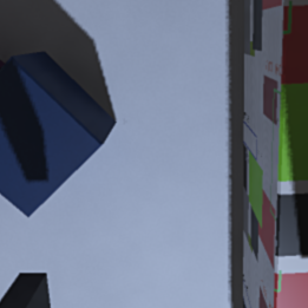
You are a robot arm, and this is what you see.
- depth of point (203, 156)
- Maybe 18.0 cm.
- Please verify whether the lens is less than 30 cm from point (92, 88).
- yes
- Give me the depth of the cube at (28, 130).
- I'd estimate 14.1 cm.
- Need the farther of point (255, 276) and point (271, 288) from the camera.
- That's point (255, 276).
